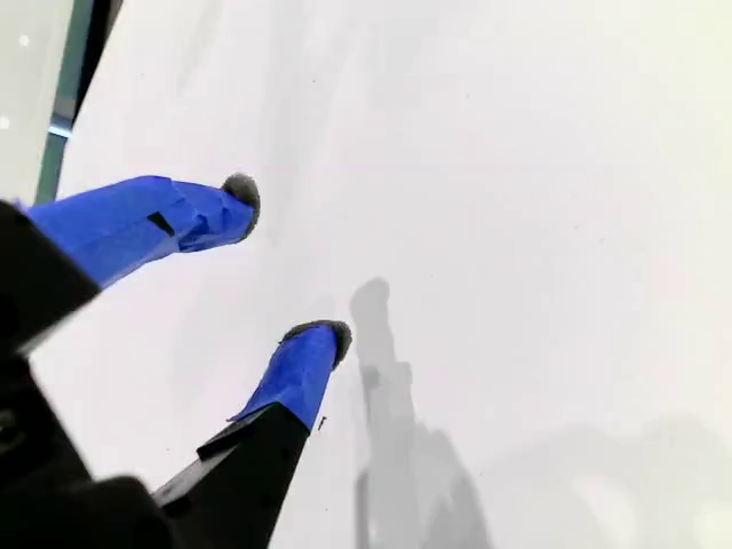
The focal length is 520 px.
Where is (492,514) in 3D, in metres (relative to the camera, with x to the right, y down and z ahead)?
(0.030, 0.058, 0.126)

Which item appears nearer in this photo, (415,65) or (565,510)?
(565,510)

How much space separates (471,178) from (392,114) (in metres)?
0.043

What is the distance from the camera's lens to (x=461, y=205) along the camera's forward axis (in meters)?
0.147

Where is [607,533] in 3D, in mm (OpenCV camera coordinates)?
(49, 53, 106)

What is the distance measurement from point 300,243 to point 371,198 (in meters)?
0.041

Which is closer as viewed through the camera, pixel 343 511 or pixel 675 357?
pixel 675 357

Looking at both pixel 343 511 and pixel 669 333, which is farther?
pixel 343 511

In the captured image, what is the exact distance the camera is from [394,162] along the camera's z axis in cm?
16.9

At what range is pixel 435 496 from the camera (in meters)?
0.138

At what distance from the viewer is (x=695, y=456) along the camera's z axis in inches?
3.84

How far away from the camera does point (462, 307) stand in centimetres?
14.1

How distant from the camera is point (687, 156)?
104 mm

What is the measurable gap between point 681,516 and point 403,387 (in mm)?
75

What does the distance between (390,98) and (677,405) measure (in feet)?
0.406

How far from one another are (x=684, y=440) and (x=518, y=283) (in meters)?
0.048

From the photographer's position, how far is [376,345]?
0.532 feet

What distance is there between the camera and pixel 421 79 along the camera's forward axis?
0.541 ft

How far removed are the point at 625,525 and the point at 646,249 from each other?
56mm

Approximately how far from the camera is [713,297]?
0.317ft

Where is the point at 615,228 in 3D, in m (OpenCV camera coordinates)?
(0.053, -0.010, 0.113)
